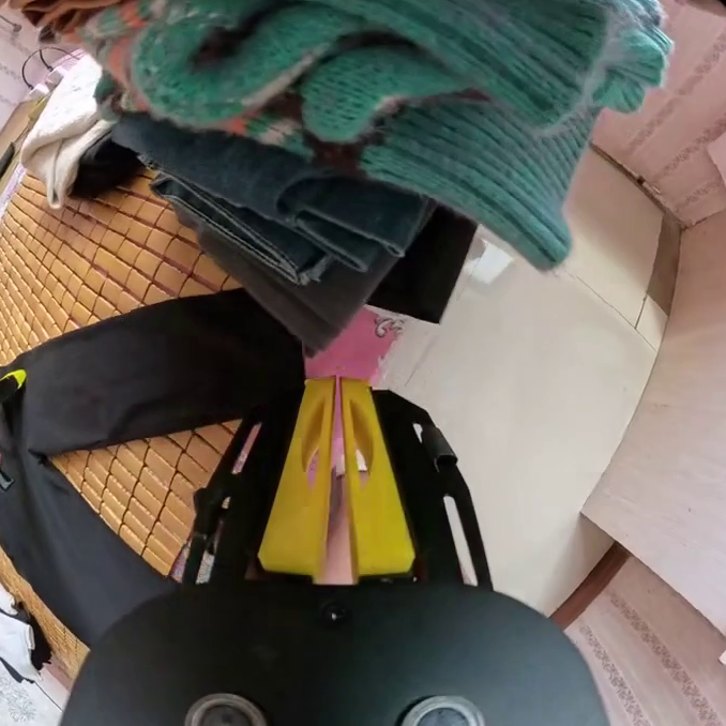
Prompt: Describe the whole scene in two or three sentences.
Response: A black gripper with yellow fingers points toward a stack of folded clothes, with a chunky green knit on top and dark denim and other dark fabric beneath. A black garment lies spread over a tan woven mat on the left. On the right are a pale, shiny floor and light pinkish walls or panels with patterned bands.

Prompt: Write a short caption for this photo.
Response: A yellow-fingered gripper in front of a stack of folded clothes beside a woven mat.

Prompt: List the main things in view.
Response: A gripper with yellow fingers, a green knit garment, folded dark denim, a black garment, a tan woven mat, some white fabric, a pale floor and pinkish walls or panels.

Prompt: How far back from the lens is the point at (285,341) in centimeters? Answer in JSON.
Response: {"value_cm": 23}

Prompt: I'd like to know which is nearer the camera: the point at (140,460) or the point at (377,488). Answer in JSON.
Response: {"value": "point at (377,488)"}

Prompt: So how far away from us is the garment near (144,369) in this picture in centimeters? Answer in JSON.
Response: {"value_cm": 23}

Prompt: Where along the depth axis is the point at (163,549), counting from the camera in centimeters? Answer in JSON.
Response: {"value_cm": 23}

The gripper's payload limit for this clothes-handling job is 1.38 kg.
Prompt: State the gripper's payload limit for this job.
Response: The payload limit is 1.38 kg.

